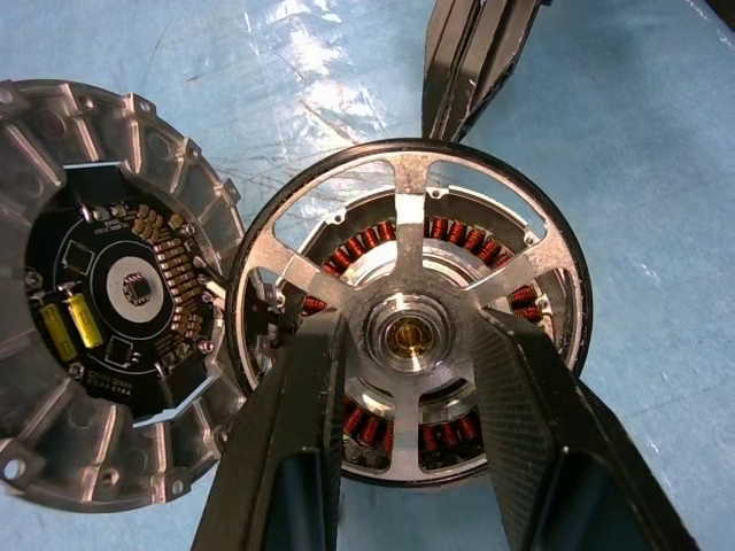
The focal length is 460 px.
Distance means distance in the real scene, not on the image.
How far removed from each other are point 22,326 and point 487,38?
0.472 ft

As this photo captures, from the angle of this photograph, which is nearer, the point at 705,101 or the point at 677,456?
the point at 677,456

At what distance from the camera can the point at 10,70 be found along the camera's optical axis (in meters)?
0.253

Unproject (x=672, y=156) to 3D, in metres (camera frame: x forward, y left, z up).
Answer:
(0.172, -0.118, 0.048)

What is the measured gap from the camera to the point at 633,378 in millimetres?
151

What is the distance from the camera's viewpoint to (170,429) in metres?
0.100

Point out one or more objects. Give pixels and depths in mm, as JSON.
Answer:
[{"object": "lid", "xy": [103, 299], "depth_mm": 96}, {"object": "spoked rotor", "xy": [407, 312], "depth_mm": 101}, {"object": "motor housing", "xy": [458, 247], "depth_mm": 131}]

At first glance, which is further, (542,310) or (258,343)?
(542,310)

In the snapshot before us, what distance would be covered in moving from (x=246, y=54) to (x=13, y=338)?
7.78 inches

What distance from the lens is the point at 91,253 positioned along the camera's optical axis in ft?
0.313

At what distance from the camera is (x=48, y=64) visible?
9.86 inches

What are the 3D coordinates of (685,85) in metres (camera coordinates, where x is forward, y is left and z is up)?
(0.180, -0.129, 0.079)

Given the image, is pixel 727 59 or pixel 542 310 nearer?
pixel 542 310

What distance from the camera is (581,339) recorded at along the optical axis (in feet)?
0.439

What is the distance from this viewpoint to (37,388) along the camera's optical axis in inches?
3.04

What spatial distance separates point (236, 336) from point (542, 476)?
0.075 meters

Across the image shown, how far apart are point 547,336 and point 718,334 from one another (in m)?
0.111

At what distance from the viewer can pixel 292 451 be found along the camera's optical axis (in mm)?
61
